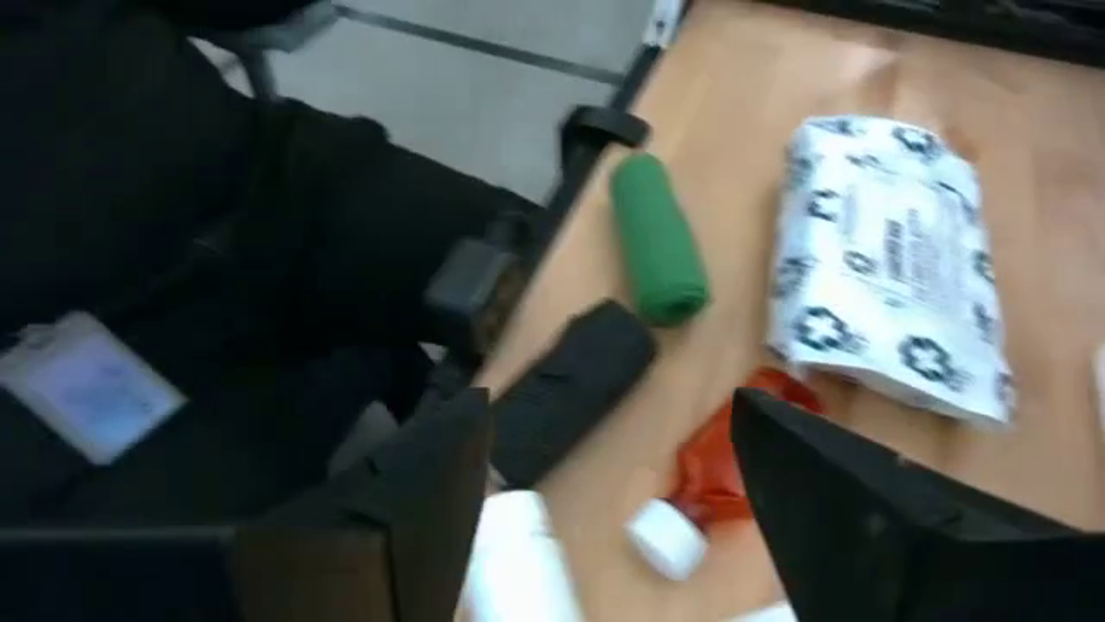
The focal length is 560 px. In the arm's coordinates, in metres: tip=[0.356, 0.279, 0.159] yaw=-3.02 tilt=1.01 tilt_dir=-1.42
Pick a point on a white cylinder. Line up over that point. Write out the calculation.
White cylinder: pixel (520, 557)
Spot straight below the gripper: (597, 585)
Error right in the image: about -0.029 m
Error up in the image: about 0.003 m
Image right, in the arm's axes = (cos(yaw), sin(yaw)) = (cos(-3.02), sin(-3.02)) = (-0.993, -0.121)
Image up, in the arm's axes = (-sin(yaw), cos(yaw)) = (0.121, -0.993)
Move = error right * image right + error up * image up = -0.029 * (-0.993, -0.121) + 0.003 * (0.121, -0.993) = (0.029, 0.001) m
Goal = tip + move = (0.356, 0.279) + (0.029, 0.001) = (0.385, 0.280) m
Length of the move = sqrt(0.029^2 + 0.001^2) = 0.029 m
Lined up already (within 0.02 m)? 0.029 >= 0.02, so no
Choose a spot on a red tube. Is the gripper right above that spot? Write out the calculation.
Red tube: pixel (712, 470)
Spot straight below the gripper: (597, 585)
Error right in the image: about 0.050 m
Error up in the image: about 0.040 m
Image right, in the arm's axes = (cos(yaw), sin(yaw)) = (cos(-3.02), sin(-3.02)) = (-0.993, -0.121)
Image up, in the arm's axes = (-sin(yaw), cos(yaw)) = (0.121, -0.993)
Move = error right * image right + error up * image up = 0.050 * (-0.993, -0.121) + 0.040 * (0.121, -0.993) = (-0.045, -0.046) m
Goal = tip + move = (0.356, 0.279) + (-0.045, -0.046) = (0.311, 0.233) m
Length of the move = sqrt((-0.045)^2 + (-0.046)^2) = 0.064 m
Lined up (within 0.02 m)? 0.064 >= 0.02, so no
